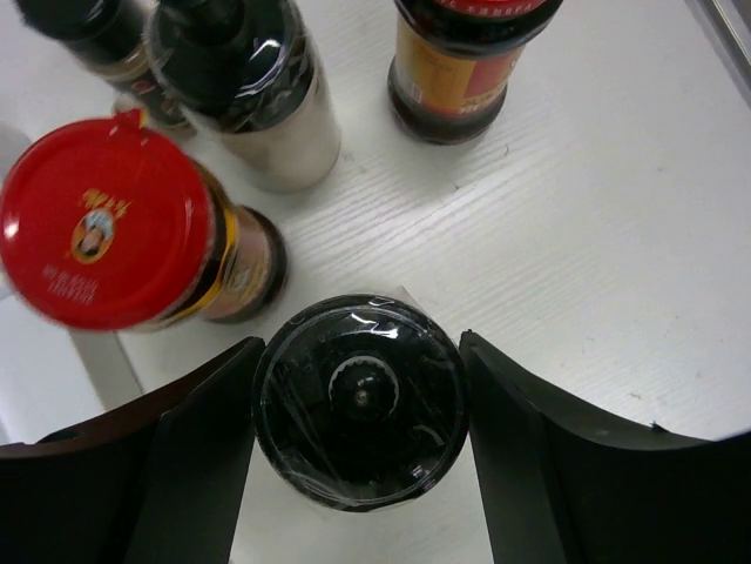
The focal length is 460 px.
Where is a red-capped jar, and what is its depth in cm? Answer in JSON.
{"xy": [106, 223], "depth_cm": 13.6}
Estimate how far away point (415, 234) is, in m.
0.270
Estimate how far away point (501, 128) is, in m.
0.274
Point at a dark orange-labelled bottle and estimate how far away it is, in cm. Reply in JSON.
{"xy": [464, 59], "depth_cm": 17.5}
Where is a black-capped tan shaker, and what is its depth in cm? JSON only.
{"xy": [252, 94], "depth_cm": 16.6}
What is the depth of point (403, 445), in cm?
11.7
